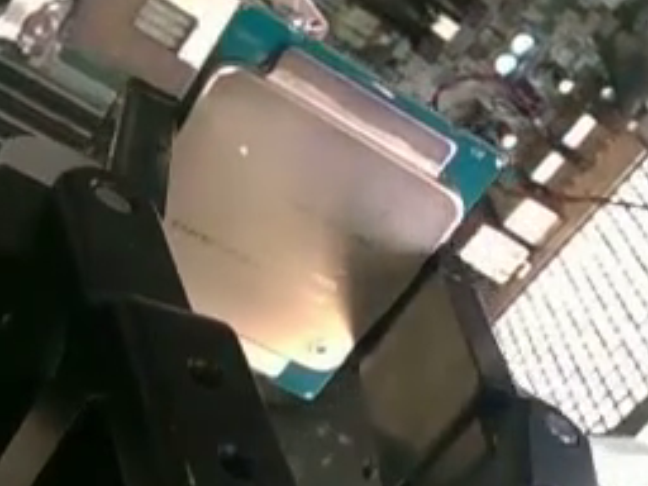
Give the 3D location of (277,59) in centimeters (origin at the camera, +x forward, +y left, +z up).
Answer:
(13.2, 0.6, 2.4)

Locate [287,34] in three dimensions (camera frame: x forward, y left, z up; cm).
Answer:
(13.2, 0.5, 2.8)

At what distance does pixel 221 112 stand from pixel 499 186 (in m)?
0.27

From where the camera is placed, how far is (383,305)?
152mm

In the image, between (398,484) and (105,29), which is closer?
(398,484)

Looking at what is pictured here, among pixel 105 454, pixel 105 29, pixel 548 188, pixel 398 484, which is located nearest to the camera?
pixel 105 454

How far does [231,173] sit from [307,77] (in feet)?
0.05

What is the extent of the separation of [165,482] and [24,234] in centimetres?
4.3

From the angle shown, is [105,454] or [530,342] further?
[530,342]

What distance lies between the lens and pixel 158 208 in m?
0.12

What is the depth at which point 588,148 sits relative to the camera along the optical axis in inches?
14.92

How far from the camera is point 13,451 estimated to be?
94mm

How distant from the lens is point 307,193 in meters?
0.14

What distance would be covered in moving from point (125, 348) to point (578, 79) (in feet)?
1.06

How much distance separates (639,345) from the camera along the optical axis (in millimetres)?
307

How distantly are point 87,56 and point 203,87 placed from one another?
248mm

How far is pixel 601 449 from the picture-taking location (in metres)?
0.29

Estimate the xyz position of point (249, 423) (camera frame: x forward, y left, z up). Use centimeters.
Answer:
(8.4, 0.6, -1.5)

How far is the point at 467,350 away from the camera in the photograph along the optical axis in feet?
0.44

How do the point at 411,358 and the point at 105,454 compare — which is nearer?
the point at 105,454

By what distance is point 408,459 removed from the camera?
134 millimetres

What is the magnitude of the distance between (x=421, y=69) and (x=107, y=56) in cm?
11.6

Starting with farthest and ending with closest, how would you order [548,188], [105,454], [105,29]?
[548,188]
[105,29]
[105,454]
